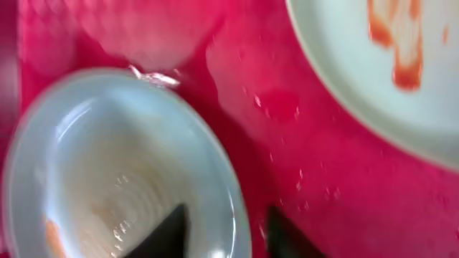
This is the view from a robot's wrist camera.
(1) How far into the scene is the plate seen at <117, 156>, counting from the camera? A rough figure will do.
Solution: about 15 centimetres
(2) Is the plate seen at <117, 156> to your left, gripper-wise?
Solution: yes
